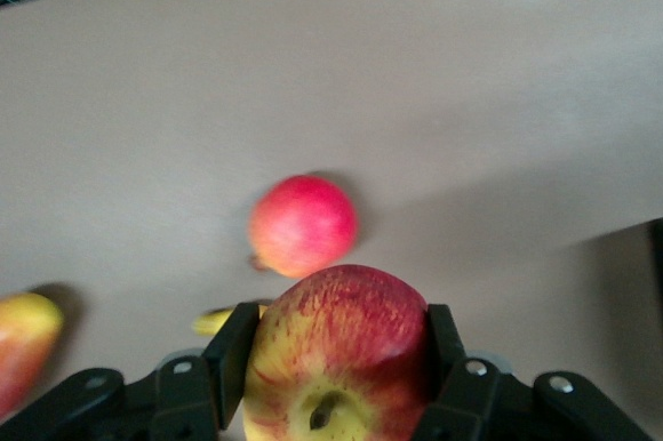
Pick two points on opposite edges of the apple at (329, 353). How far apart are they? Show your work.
True size ≈ 5.4 cm
Edge pixels: (250, 353), (428, 353)
Size in pixels = 428 - 250 = 178 px
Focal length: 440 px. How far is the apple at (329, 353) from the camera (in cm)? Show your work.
Distance = focal length * true size / size in pixels = 440 * 5.4 / 178 = 13.3 cm
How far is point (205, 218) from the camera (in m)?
0.370
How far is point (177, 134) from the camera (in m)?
0.370
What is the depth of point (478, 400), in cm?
9.9
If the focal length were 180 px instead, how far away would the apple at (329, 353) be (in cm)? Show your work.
Distance = focal length * true size / size in pixels = 180 * 5.4 / 178 = 5.5 cm
